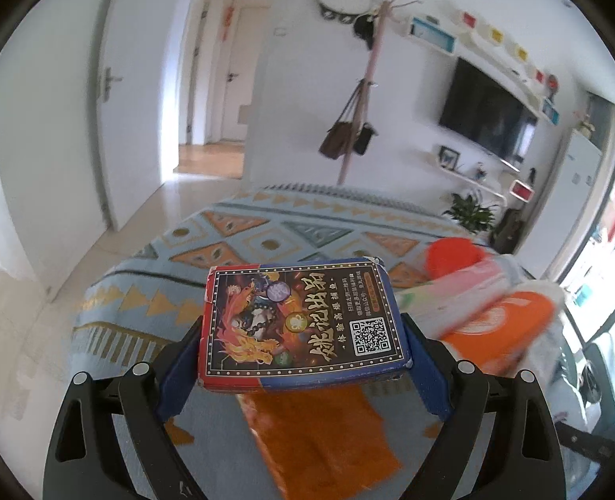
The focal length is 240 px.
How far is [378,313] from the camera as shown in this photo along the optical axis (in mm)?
97

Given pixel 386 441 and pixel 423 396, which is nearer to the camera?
pixel 423 396

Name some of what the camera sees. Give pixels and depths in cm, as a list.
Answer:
- flat red-and-blue card box (305,323): 9.5 cm
- orange cup (503,327): 12.1 cm
- orange wrapper (325,438): 11.4 cm
- patterned tablecloth (265,236): 25.9 cm
- coat stand (364,109): 127.6 cm

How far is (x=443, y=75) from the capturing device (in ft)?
3.956

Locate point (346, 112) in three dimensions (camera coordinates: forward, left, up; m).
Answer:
(1.366, -0.248, 0.876)

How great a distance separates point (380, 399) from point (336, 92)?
5.512ft

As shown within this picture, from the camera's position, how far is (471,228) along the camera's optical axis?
5.595ft

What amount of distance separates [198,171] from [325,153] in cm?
135.5

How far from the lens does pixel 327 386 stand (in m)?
0.083

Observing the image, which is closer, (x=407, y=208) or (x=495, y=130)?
(x=407, y=208)

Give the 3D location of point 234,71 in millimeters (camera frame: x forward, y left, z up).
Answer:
(2310, 886, 2205)

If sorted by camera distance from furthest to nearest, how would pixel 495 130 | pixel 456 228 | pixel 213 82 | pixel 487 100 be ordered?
pixel 213 82 → pixel 495 130 → pixel 487 100 → pixel 456 228

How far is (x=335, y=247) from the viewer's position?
266 mm

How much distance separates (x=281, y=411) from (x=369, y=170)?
181.8 cm

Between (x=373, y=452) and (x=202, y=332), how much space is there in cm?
12.6

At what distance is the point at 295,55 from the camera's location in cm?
121.1

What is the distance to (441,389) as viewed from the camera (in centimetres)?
6.1

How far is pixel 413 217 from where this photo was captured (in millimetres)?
361
